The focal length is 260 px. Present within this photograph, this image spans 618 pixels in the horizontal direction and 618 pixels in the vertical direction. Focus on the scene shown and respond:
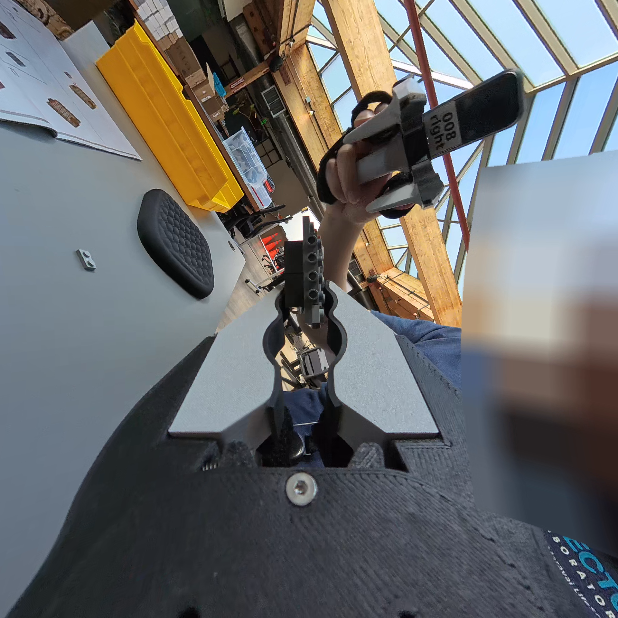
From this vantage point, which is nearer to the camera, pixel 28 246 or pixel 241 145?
pixel 28 246

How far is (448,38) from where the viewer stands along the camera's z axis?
4.883 meters

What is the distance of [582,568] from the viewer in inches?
6.98

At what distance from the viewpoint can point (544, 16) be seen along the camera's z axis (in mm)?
3780

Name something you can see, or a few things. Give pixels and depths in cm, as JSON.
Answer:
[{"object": "open instruction booklet", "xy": [43, 77], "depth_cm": 28.2}, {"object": "small loose grey plate", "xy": [86, 259], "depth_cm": 20.2}, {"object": "yellow bin", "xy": [160, 113], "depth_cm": 48.4}, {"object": "bench", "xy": [100, 334], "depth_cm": 18.3}, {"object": "grey lego assembly", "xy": [306, 277], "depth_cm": 11.6}]

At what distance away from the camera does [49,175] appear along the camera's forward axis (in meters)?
0.216

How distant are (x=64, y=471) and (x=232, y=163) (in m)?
1.815

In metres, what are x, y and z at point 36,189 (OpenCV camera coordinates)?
(-0.207, -0.091, 0.197)

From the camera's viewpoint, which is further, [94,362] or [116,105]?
[116,105]

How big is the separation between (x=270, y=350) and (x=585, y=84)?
6.991 m

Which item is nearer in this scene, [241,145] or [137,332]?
[137,332]

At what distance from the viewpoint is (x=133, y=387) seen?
18.6cm

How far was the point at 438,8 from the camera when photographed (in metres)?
4.494

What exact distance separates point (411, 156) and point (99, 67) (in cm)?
58.5

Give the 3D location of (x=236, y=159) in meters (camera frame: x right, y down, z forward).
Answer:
(-0.550, -1.125, 1.955)

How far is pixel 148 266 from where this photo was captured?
0.935 feet

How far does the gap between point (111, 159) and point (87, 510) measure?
1.388 ft

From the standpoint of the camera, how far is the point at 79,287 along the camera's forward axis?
18.8 centimetres
